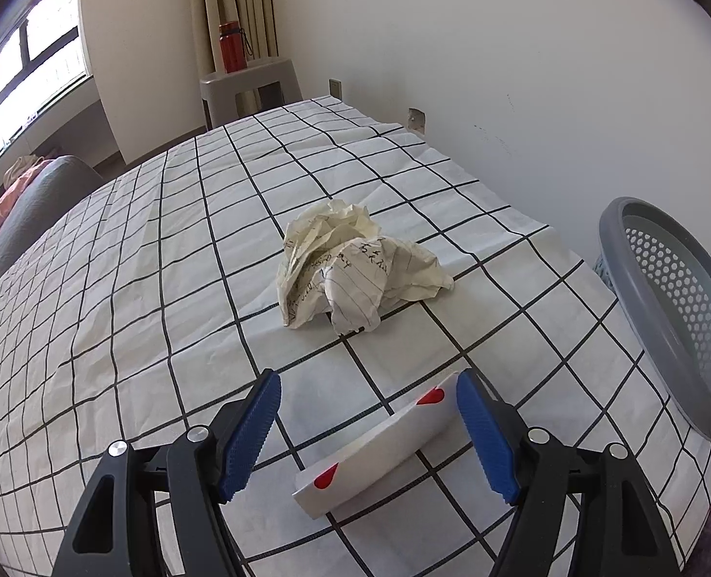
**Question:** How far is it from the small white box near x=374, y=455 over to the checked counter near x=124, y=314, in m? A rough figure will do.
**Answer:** 0.18 meters

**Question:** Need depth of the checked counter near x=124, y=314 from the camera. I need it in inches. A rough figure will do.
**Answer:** 6 inches

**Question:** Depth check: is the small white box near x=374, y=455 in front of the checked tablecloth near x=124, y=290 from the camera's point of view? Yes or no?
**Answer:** yes

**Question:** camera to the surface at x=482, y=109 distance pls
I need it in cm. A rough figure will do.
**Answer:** 53 centimeters

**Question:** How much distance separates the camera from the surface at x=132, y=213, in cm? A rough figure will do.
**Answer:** 24 centimeters

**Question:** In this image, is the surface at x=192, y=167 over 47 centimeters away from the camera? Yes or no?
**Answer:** no

